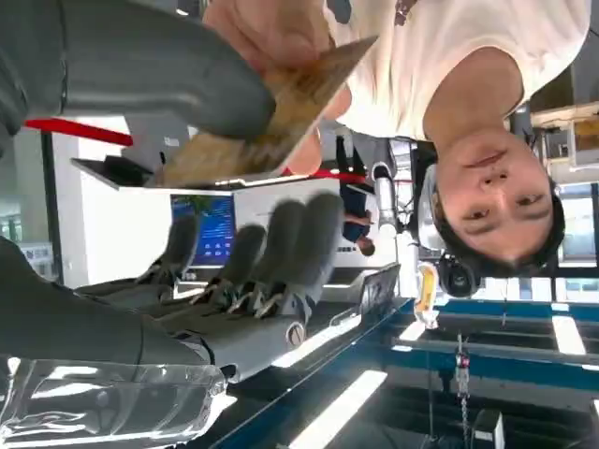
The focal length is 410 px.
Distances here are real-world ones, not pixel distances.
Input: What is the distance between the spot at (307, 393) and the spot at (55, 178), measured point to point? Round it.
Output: Roughly 112 inches.
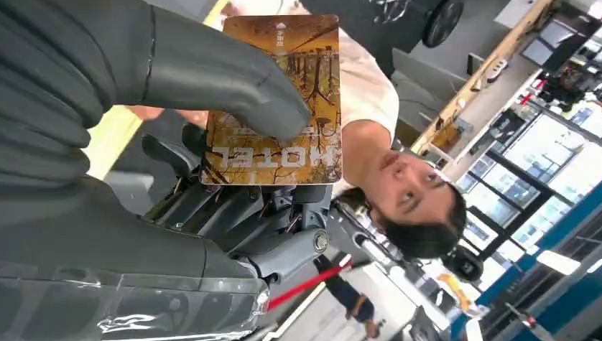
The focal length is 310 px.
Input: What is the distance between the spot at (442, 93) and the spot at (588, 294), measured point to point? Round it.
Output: Roughly 103 inches.
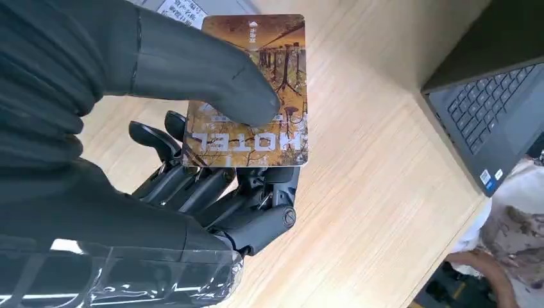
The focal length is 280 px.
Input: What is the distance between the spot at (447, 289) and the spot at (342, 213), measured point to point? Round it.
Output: Roughly 87 inches.
